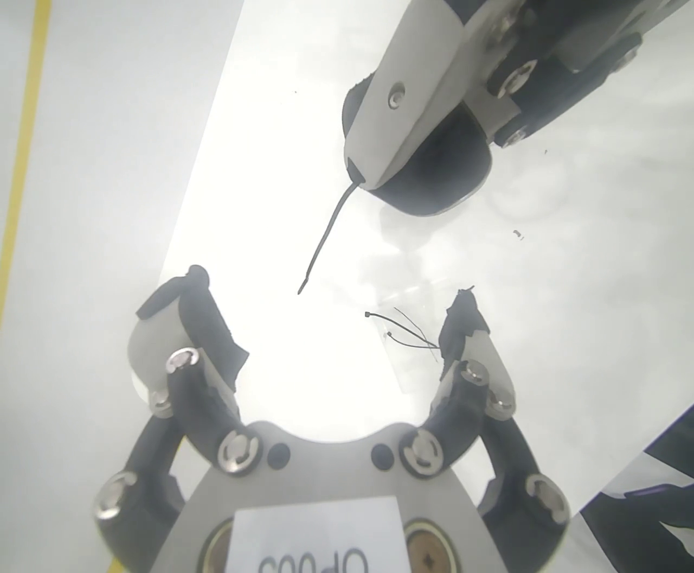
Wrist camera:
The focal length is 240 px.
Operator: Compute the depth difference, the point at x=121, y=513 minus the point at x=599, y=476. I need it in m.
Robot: -0.192 m
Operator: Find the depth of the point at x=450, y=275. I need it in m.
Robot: 0.263 m
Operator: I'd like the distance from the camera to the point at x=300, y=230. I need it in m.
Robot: 0.303 m
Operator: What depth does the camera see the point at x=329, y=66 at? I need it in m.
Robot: 0.268 m
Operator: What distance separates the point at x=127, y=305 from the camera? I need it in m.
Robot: 0.548 m
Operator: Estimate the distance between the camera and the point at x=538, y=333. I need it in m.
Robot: 0.249 m
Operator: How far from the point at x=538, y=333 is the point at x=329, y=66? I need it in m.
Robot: 0.363 m
